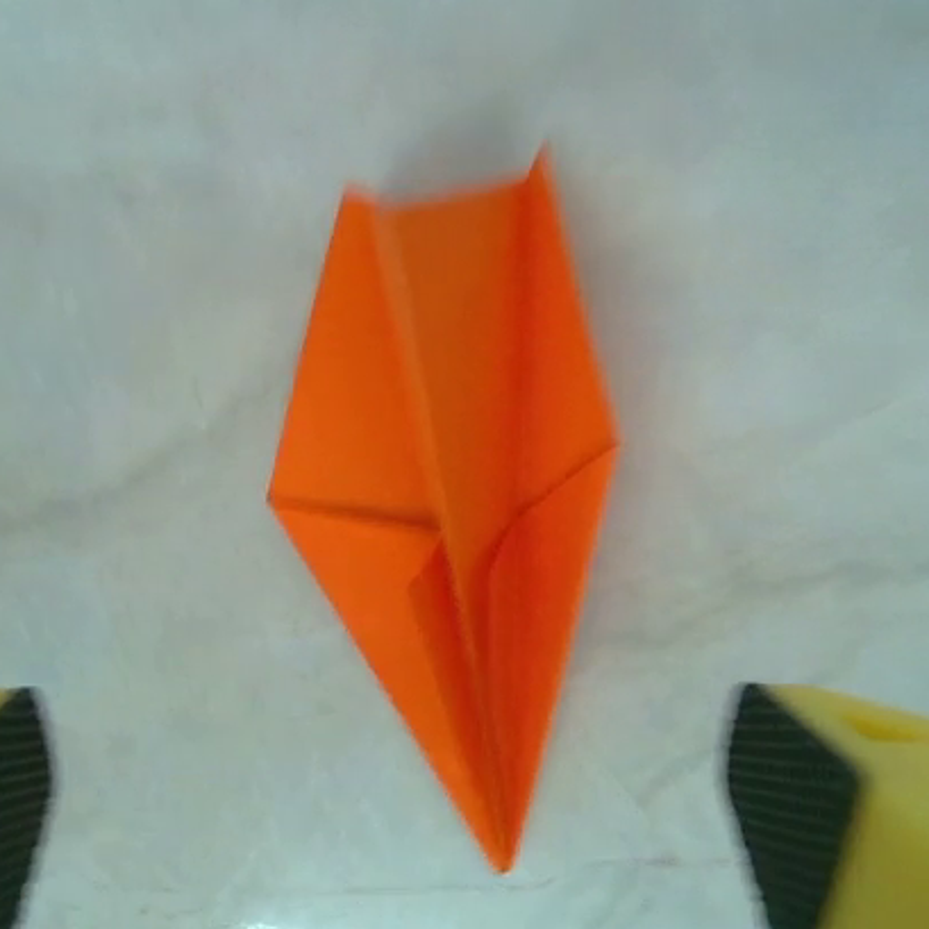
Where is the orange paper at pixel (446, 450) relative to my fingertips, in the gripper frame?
Right: 1.9cm, then down: 5.6cm, then forward: 15.8cm.
